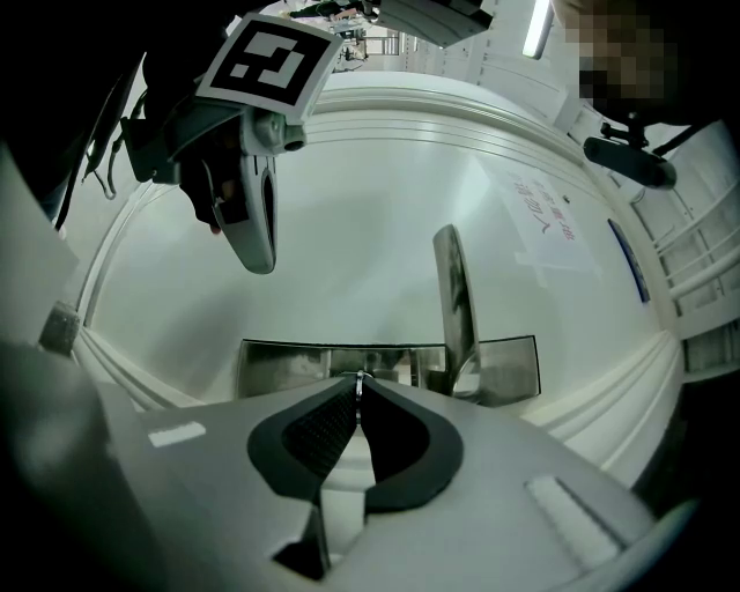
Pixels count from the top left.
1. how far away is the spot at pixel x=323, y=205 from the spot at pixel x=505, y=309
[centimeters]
Around 28.5 centimeters.
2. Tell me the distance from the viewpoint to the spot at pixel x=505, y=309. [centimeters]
Roughly 17.5 centimeters.
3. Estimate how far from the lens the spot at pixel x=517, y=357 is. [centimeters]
Maybe 15.2 centimeters.
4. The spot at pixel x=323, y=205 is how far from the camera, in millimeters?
244 millimeters or so.
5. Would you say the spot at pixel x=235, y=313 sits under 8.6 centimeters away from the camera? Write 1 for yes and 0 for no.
0
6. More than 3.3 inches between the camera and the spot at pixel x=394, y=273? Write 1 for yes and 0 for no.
1
